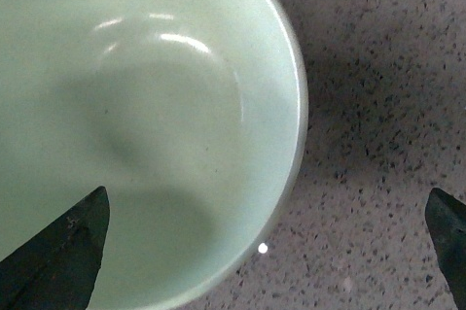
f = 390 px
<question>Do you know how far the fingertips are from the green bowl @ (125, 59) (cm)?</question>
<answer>roughly 10.7 centimeters</answer>
